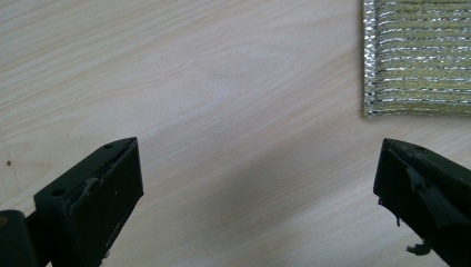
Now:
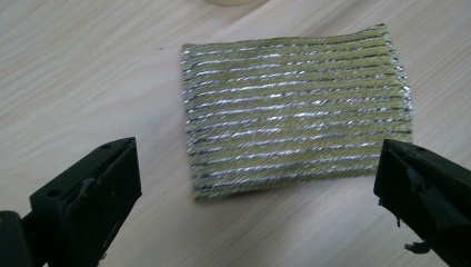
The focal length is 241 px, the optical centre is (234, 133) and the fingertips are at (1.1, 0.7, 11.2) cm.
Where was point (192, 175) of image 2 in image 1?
[365, 91]
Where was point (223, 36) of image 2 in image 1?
out of view
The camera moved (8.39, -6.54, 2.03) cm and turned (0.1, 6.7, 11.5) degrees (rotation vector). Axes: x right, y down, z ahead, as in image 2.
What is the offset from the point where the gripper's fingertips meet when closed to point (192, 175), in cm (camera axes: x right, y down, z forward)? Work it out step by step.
In image 1: (365, 91)
Lens distortion: small
Corrected for the turn = (365, 91) rotated by (-0.1, -6.7, -11.5) degrees = (321, 72)
Shift in x = 321 - 192 = 129 px
Pixels from centre = 321 - 234 = 87 px
Depth = (focal length * move right - pixels from centre * move ahead) / shift = (241 * 8.39 - 87 * 2.03) / 129 = (2021.99 - 176.61) / 129 = 1845.38 / 129 = 14.3 cm
Right of the camera = (x - centre x) * depth / focal length = (192 - 234) * 14.3 / 241 = -2.5 cm
Down from the camera = (y - centre y) * depth / focal length = (175 - 133) * 14.3 / 241 = 2.5 cm
Offset = (right, down, depth) - fingertips = (-2.5, 2.5, 14.3) - (1.1, 0.7, 11.2) = (-3.6, 1.8, 3.1) cm
Would the fingertips close on that exact spot? no
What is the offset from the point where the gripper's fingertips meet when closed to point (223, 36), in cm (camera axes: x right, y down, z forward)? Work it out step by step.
In image 1: out of view, so can't triangulate
Estimated depth ~ 16.0 cm
Right of the camera = (x - centre x) * depth / focal length = (223 - 234) * 16.0 / 241 = -0.7 cm
Down from the camera = (y - centre y) * depth / focal length = (36 - 133) * 16.0 / 241 = -6.4 cm
Offset = (right, down, depth) - fingertips = (-0.7, -6.4, 16.0) - (1.1, 0.7, 11.2) = (-1.8, -7.1, 4.8) cm
Would the fingertips close on that exact spot? no
